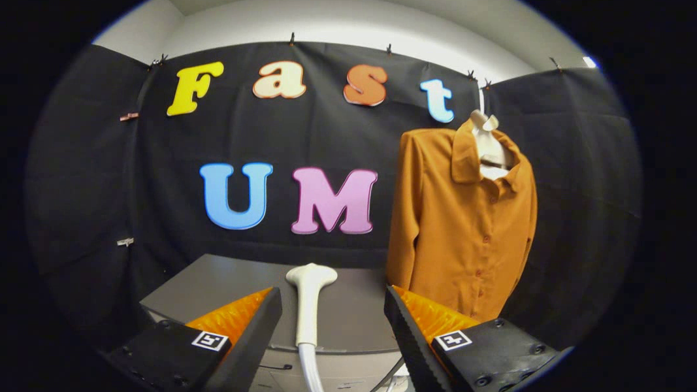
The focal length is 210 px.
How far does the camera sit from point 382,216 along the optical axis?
38.22 inches

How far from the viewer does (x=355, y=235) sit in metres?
0.949

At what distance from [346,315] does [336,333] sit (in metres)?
0.058

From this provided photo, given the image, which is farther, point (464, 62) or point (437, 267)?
point (464, 62)

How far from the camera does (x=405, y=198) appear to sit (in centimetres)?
40.7

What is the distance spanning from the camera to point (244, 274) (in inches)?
18.13

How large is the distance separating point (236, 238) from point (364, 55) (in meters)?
1.200

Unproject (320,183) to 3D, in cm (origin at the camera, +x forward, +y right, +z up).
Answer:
(89.5, -11.8, 5.9)

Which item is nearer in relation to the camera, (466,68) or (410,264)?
(410,264)

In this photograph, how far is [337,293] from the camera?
1.417 ft

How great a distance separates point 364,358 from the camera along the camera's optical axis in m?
0.233

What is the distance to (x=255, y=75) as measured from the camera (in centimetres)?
75.7

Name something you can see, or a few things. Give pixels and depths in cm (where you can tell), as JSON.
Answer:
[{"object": "white hanger", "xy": [488, 138]}, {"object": "grey table", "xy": [200, 286], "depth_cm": 36.0}, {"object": "orange shirt", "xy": [461, 220], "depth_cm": 40.7}]

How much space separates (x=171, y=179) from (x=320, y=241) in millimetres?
769

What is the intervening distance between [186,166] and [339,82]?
82.1 cm

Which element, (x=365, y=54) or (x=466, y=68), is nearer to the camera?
(x=365, y=54)

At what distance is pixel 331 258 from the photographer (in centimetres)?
93.0

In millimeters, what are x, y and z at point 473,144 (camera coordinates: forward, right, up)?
(381, 261, 124)
